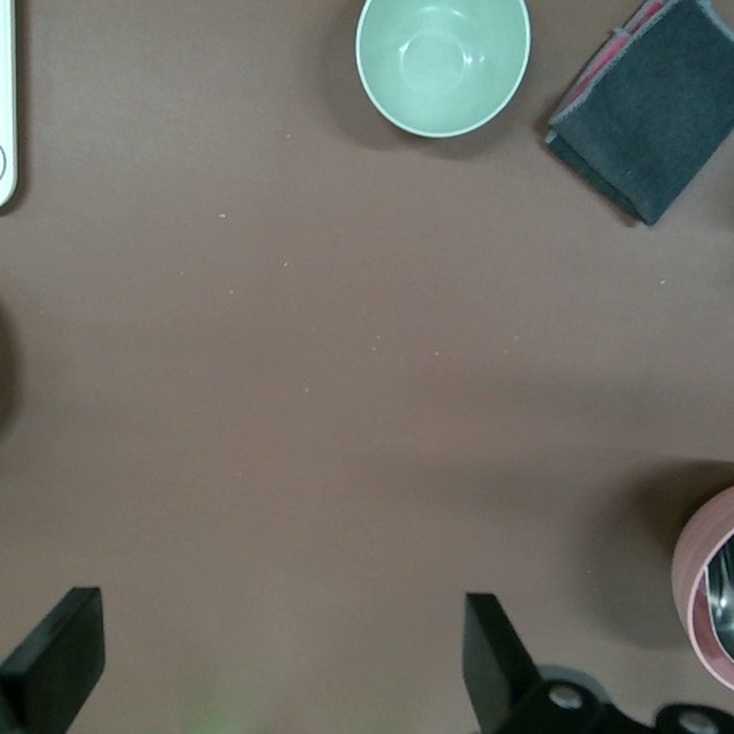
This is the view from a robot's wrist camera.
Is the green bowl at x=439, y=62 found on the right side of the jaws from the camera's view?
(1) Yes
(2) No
1
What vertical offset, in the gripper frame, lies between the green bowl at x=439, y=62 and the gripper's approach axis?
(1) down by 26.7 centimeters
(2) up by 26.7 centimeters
2
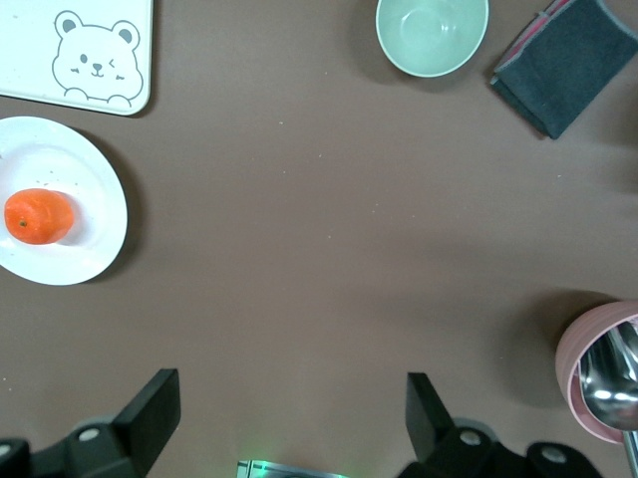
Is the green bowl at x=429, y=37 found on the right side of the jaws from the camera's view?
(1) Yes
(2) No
1
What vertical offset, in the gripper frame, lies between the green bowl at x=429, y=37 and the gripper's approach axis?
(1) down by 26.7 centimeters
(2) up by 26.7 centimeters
2
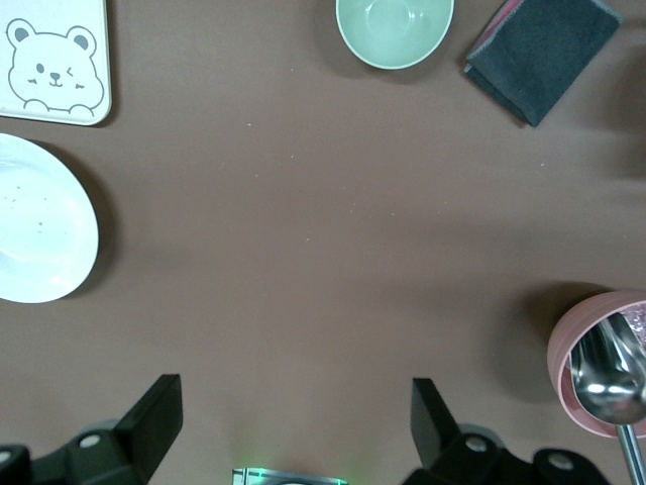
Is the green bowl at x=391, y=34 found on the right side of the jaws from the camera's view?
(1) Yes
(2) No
1
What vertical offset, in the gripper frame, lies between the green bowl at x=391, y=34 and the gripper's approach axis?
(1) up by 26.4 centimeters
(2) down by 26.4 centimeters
1
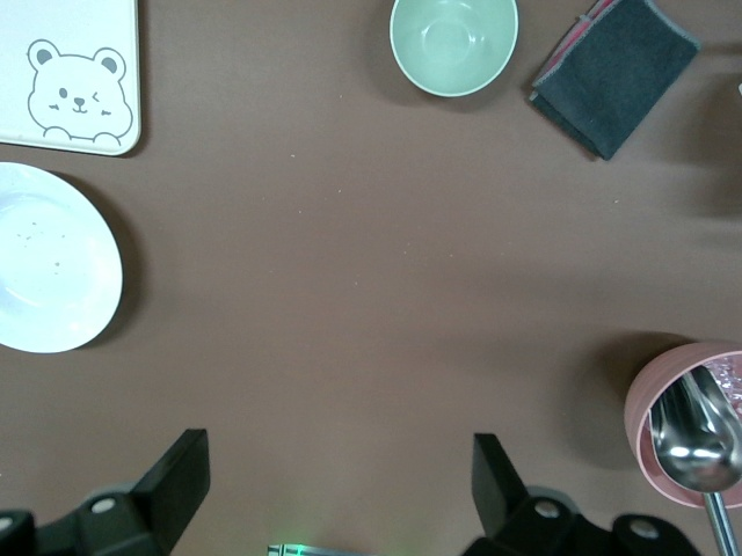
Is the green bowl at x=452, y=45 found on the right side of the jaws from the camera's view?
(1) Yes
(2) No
1
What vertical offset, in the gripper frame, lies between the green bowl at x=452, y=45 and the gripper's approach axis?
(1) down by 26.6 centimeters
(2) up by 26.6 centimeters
2
